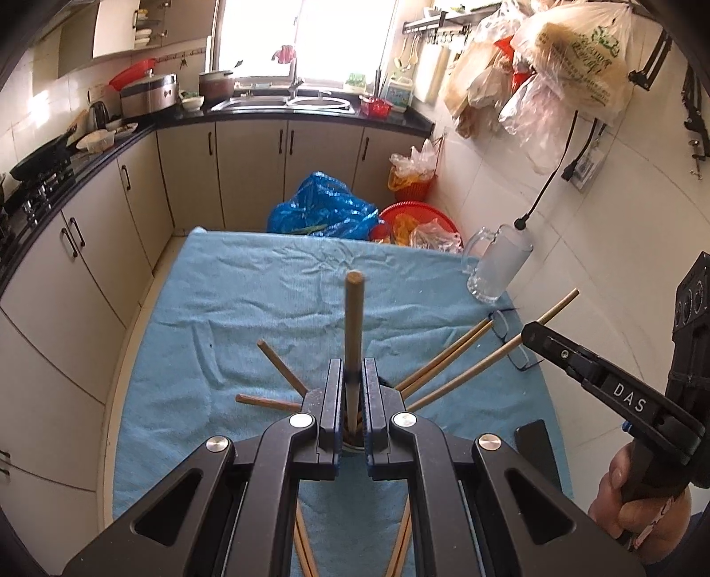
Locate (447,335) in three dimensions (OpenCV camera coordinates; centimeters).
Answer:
(16.2, 6.7, 44.6)

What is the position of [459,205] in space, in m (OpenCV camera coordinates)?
(0.419, -0.357, 0.975)

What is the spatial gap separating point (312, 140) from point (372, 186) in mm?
414

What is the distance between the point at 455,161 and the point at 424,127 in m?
0.37

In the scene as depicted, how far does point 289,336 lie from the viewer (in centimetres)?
39.2

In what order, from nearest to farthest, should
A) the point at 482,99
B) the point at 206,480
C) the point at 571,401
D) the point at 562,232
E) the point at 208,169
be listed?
1. the point at 206,480
2. the point at 571,401
3. the point at 562,232
4. the point at 482,99
5. the point at 208,169

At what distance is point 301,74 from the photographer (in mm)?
1296

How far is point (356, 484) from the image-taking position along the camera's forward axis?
10.77 inches

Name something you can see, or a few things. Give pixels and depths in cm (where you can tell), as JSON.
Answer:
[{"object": "blue cloth", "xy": [266, 302], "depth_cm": 42.3}, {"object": "wooden chopstick", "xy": [354, 329], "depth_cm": 11.2}, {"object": "small holder", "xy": [355, 446]}, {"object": "blue bag", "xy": [324, 208], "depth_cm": 83.0}]

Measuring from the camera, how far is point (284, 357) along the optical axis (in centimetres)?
36.9

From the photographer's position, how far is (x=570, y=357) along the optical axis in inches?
4.69

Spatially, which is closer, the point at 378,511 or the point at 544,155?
the point at 378,511

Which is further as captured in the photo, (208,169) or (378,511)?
(208,169)

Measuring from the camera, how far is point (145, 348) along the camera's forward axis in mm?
318

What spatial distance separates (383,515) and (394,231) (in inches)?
33.49

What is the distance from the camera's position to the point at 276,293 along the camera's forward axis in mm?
439

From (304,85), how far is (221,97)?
52.8cm

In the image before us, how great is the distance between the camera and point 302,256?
0.51 metres
